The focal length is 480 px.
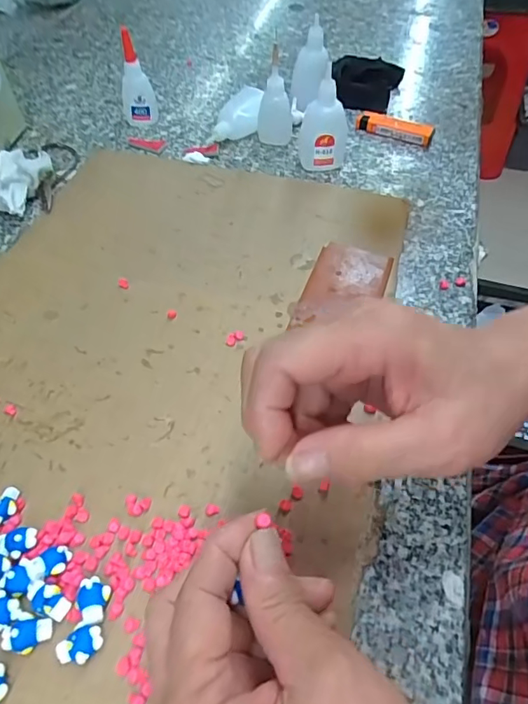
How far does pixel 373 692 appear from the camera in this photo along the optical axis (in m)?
0.14

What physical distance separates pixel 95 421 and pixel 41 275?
14.4 centimetres

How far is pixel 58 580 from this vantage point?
24.8 cm

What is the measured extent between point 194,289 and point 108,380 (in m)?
0.10

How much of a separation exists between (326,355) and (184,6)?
2.545ft

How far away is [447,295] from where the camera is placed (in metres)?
0.38

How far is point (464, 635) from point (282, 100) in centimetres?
45.7

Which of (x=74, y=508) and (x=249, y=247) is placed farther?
(x=249, y=247)

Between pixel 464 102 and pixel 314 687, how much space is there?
61.3 centimetres

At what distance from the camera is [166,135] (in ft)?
1.69

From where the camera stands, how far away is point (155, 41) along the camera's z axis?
2.148ft

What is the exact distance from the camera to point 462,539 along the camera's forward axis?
0.873 feet

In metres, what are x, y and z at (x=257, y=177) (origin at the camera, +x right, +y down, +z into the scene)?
(-0.006, -0.169, 0.464)

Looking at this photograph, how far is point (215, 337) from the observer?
349 millimetres

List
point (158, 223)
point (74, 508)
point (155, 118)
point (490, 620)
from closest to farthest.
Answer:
point (490, 620) → point (74, 508) → point (158, 223) → point (155, 118)

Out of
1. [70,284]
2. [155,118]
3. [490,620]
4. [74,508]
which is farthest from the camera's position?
[155,118]

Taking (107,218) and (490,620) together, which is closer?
(490,620)

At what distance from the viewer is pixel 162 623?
17.7 centimetres

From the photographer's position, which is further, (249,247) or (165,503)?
(249,247)

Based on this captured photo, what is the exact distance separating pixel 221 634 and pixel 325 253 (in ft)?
0.98

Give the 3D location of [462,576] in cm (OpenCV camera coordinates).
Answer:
(10.6, 12.0, 25.5)

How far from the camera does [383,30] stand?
674mm

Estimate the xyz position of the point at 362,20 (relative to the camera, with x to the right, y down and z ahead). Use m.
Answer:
(0.144, -0.486, 0.699)
